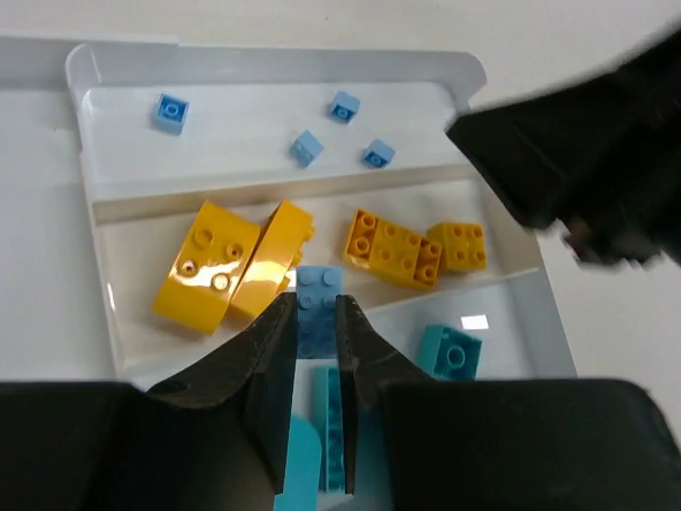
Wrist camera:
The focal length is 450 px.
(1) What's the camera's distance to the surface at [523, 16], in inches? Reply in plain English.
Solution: The range from the camera to the surface at [523, 16] is 15.9in.
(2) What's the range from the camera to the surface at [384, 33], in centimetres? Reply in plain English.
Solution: The surface at [384, 33] appears at a camera distance of 33.9cm.
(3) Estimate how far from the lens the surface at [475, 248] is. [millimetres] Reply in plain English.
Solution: The range from the camera to the surface at [475, 248] is 300mm.
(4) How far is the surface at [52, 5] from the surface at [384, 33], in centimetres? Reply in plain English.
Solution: The surface at [52, 5] and the surface at [384, 33] sit about 21.7cm from each other.
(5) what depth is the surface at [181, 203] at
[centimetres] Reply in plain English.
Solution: Along the camera's viewing axis, the surface at [181, 203] is 23.6cm out.
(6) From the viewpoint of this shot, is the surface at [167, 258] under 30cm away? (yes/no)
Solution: Yes
